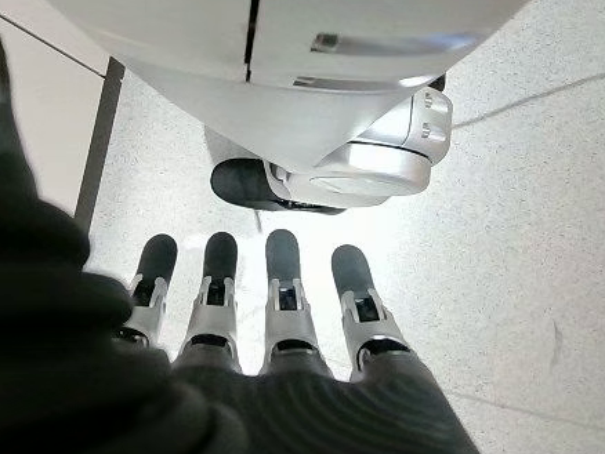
Q1. depth of the spot at pixel (384, 260)
A1. 512 millimeters

Q2. I want to know how far the spot at pixel (463, 323) is from the spot at pixel (450, 376).
A2. 62 millimeters

Q3. Camera-to-spot at pixel (510, 35) range?
A3. 526 millimeters

Q4. Range to the spot at pixel (463, 323)?
A4. 523 millimeters

Q5. how far away is the spot at pixel (547, 158) from the camera in this shot
A5. 523 millimeters

Q6. How far away does the spot at pixel (485, 105) sit from the point where this was shot?
A6. 518 millimeters

